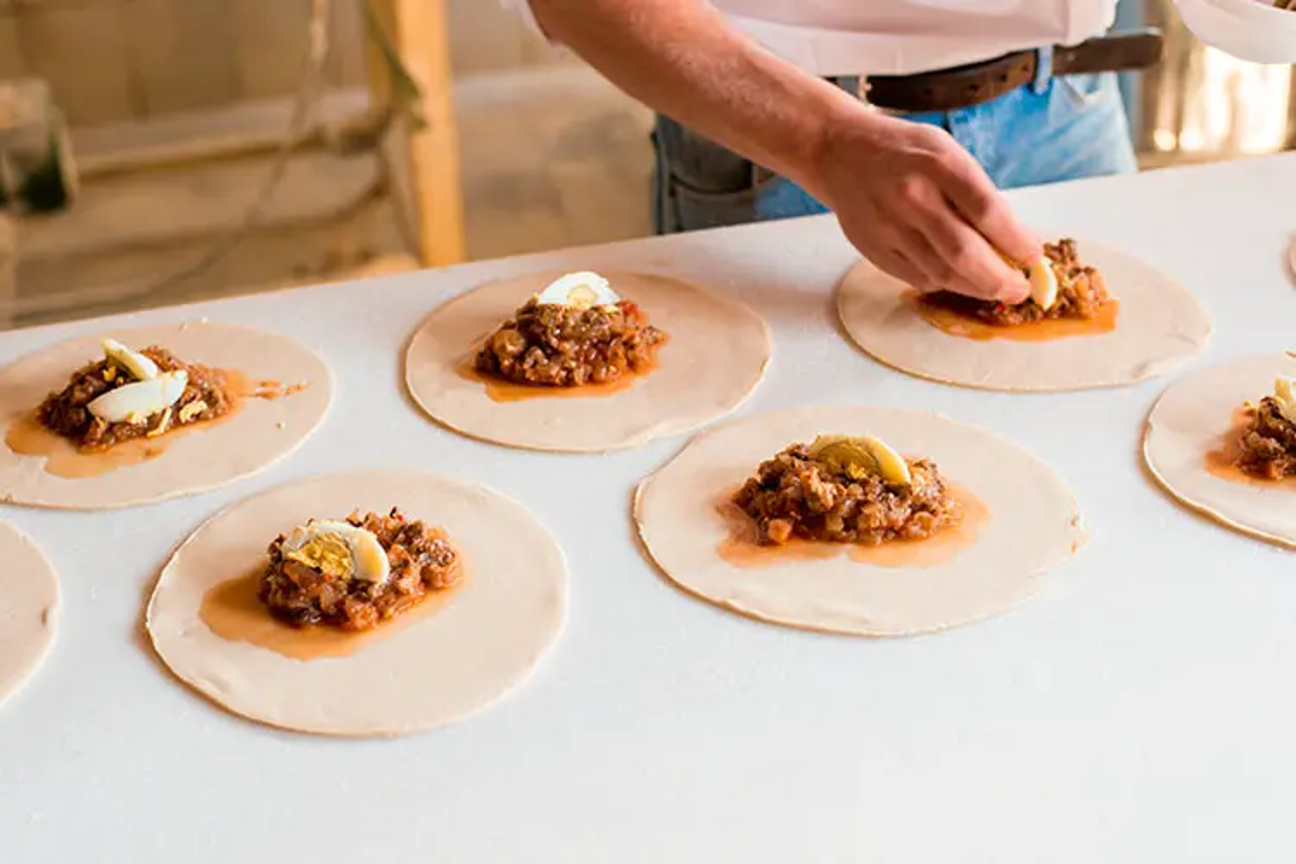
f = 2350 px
<question>Please compare the hard-boiled egg slice @ (339, 550) and the blue jeans and say which is nearer to the camera.</question>
<answer>hard-boiled egg slice</answer>
<question>Work out how far the ground beef filling @ (842, 503) is from the camera's viewpoint. Report lengths in millimeters.</question>
<answer>1097</answer>
<question>How far off is the brown leather belt @ (1011, 71) from the hard-boiled egg slice @ (339, 550) in millimeters?</question>
<answer>555</answer>
<question>Let me know the depth of the brown leather belt. Report lengths in millimeters.</question>
<answer>1399</answer>
<question>Can you tell if the raw dough disc @ (842, 579) is more than 500 mm away from the camera?</question>
<answer>yes</answer>
<question>I'd like to know the distance between the raw dough disc @ (842, 579) and the ground beef filling @ (842, 503). Report lengths in millimeters.</question>
<answer>40</answer>
<question>How far is the spot at (182, 560) from where the picture was taken in millimeters?</question>
<answer>1100</answer>
<question>If you measured from the camera, would the spot at (356, 576) or the spot at (320, 362) be closer?</question>
<answer>spot at (356, 576)</answer>
